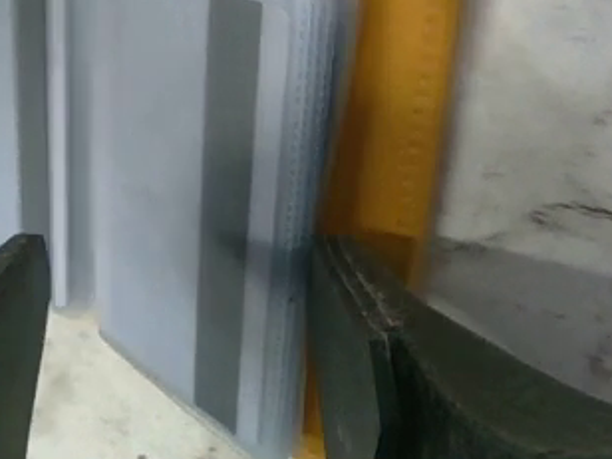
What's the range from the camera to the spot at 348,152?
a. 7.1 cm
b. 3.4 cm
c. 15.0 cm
c
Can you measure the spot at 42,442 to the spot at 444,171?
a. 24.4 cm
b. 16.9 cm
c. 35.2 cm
b
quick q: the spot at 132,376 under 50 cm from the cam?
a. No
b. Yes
b
